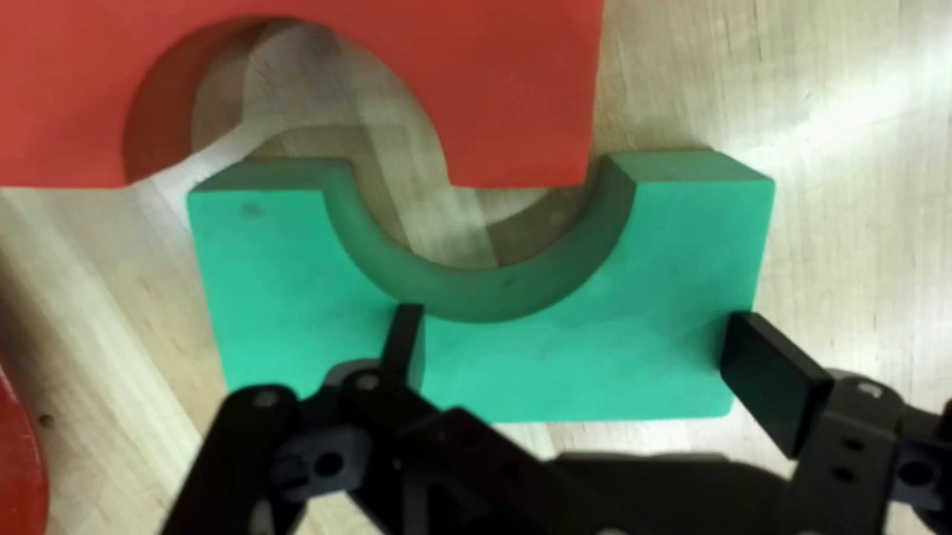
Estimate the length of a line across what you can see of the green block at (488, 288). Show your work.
Real size ≈ 15.3 cm
Edge pixels: (207, 295), (756, 283)
Size in the image = √((756 − 207)² + (295 − 283)²) = 549 px
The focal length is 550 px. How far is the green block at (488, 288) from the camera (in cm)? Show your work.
Depth = focal length × real size ÷ size in the image = 550 × 15.3 ÷ 549 = 15.3 cm
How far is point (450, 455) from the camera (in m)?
0.085
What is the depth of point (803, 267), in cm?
18.8
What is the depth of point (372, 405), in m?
0.105
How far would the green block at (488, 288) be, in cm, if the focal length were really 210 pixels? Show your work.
Depth = focal length × real size ÷ size in the image = 210 × 15.3 ÷ 549 = 5.9 cm
